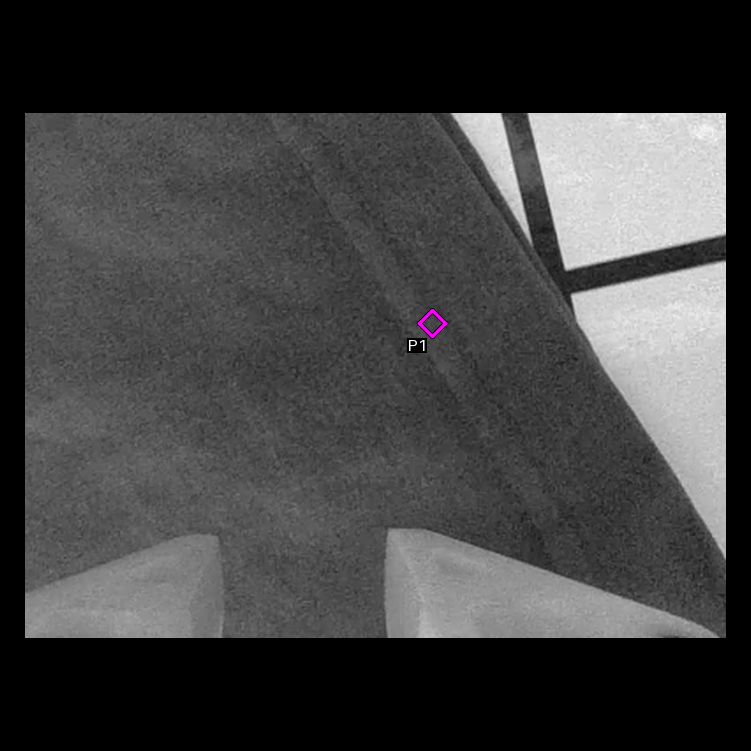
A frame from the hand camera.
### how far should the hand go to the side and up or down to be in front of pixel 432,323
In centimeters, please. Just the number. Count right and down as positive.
(2.2, -1.8)

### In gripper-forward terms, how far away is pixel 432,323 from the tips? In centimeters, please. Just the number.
3.7

